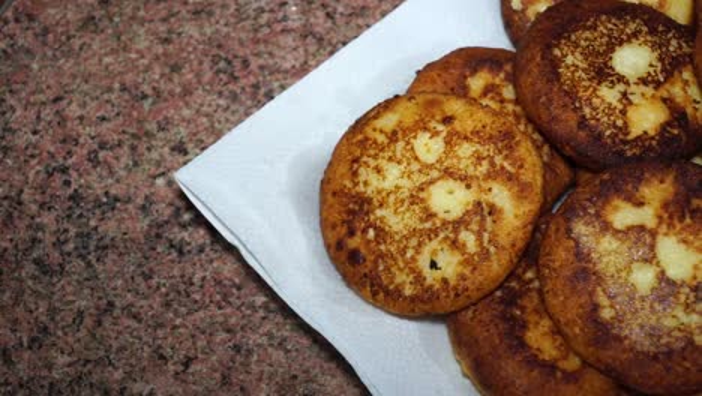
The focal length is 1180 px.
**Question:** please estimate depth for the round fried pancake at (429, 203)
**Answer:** 43.0cm.

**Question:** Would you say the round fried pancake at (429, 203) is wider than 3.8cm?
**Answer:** Yes.

